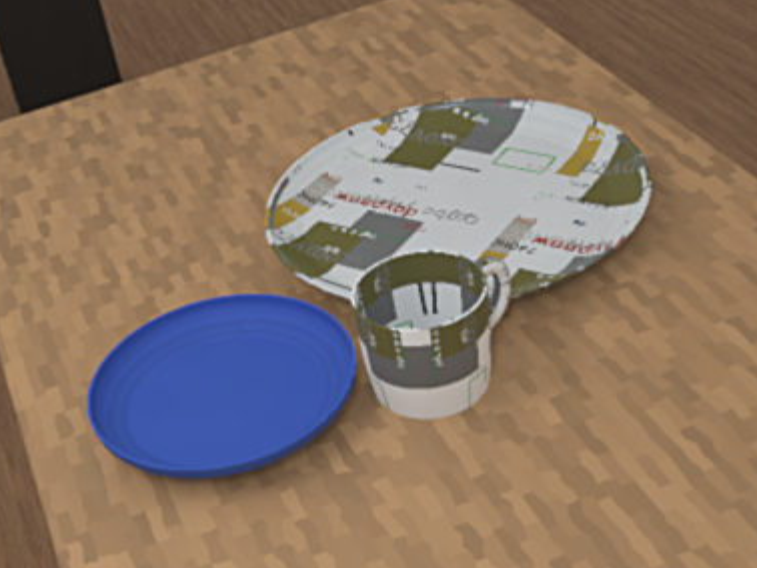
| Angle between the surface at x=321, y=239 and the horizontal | 0° |
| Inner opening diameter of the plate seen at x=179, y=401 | 6.2 in |
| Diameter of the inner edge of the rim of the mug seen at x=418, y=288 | 2.9 in |
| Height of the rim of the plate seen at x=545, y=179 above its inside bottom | 0.5 in |
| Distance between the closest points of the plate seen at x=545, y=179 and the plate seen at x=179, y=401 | 0.7 in |
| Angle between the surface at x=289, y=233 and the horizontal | 24° |
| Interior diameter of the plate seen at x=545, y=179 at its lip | 10.0 in |
